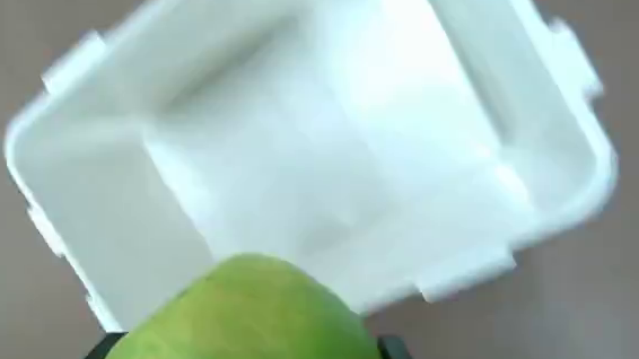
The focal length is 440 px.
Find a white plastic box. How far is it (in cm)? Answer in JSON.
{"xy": [349, 99], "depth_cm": 25.8}
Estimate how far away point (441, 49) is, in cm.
23.9
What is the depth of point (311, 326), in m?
0.11
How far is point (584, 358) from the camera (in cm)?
26.2
